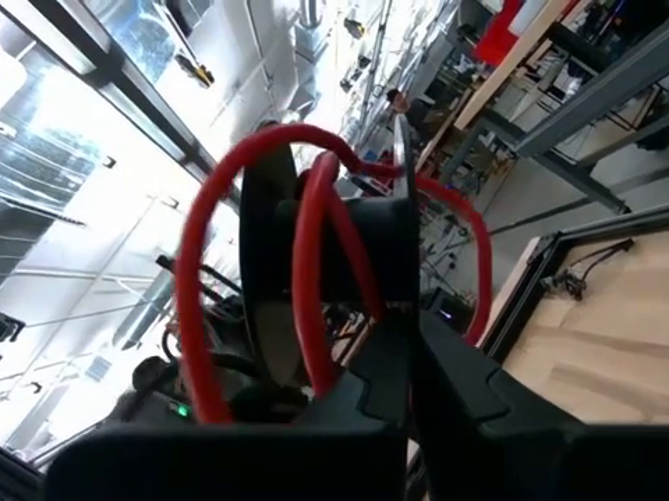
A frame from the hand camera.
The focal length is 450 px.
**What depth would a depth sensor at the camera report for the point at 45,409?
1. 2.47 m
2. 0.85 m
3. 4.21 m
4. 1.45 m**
3. 4.21 m

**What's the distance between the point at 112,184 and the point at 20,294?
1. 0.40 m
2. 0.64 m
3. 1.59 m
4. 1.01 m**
4. 1.01 m

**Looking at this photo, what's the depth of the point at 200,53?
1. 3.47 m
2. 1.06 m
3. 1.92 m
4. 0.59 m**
1. 3.47 m

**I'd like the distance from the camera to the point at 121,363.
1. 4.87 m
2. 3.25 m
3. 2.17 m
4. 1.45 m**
1. 4.87 m

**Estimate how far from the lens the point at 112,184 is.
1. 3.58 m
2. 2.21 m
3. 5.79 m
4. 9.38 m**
1. 3.58 m

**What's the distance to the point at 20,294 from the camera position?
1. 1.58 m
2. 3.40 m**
2. 3.40 m

